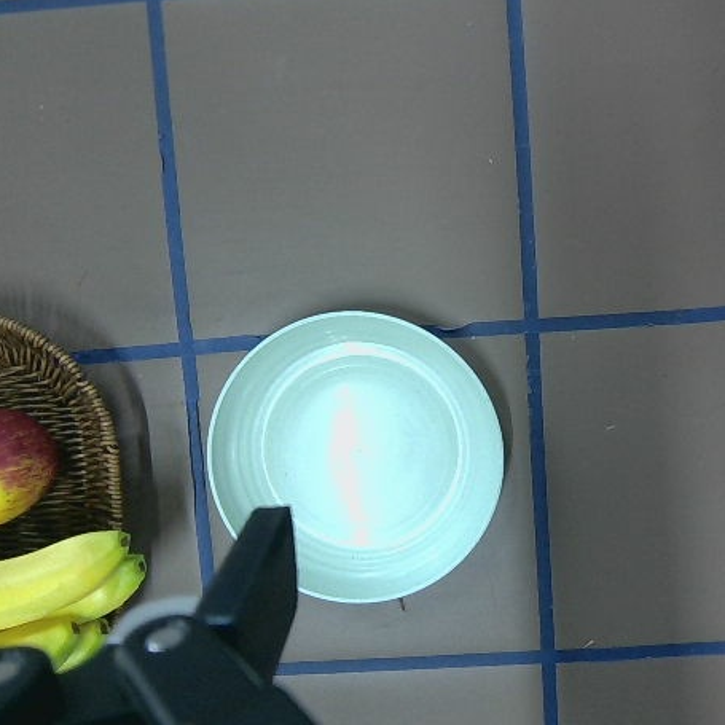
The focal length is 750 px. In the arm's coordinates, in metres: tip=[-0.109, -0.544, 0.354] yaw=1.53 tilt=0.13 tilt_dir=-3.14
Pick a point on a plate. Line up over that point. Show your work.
Plate: pixel (356, 456)
Going straight down, the gripper lands at: (495, 359)
Offset right in the image ≈ -0.096 m
Offset up in the image ≈ -0.066 m
Image right, in the arm's axes = (cos(yaw), sin(yaw)) = (cos(1.53), sin(1.53)) = (0.041, 0.999)
Image up, in the arm's axes = (-sin(yaw), cos(yaw)) = (-0.999, 0.041)
Move = offset right * image right + offset up * image up = -0.096 * (0.041, 0.999) + (-0.066) * (-0.999, 0.041) = (0.062, -0.099) m
Goal = tip + move = (-0.109, -0.544) + (0.062, -0.099) = (-0.047, -0.643) m
Distance to move = sqrt(0.062^2 + (-0.099)^2) = 0.117 m
Lined up before moving (within 0.02 m)? 0.117 >= 0.02, so no
